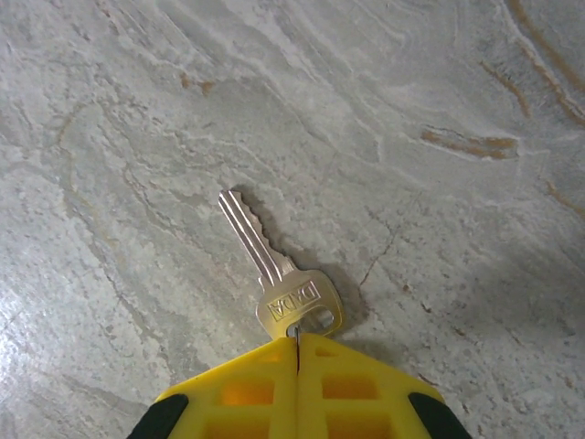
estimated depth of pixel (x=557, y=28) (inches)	3.4
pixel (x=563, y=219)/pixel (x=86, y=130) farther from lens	pixel (x=86, y=130)
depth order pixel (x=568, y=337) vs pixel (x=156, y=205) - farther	pixel (x=156, y=205)
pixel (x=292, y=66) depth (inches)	4.0
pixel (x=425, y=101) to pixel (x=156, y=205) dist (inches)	3.4
